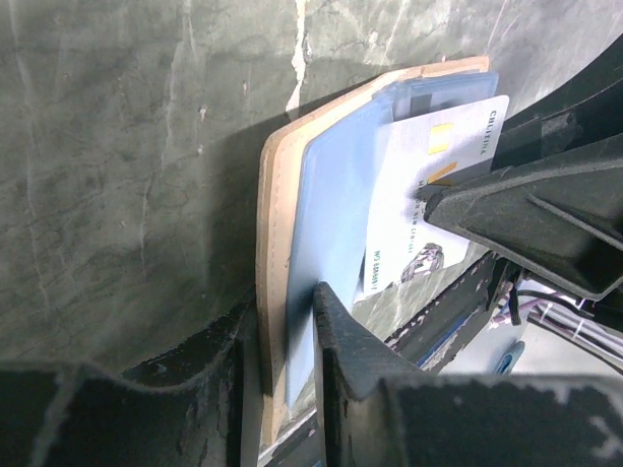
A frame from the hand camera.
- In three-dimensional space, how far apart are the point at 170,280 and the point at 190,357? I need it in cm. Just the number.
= 4.0
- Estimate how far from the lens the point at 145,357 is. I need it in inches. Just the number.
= 4.9
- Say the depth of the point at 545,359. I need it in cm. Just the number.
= 98.0
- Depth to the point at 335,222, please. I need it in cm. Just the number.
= 13.8
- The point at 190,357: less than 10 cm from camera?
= yes
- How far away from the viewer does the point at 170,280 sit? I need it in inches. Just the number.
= 4.7
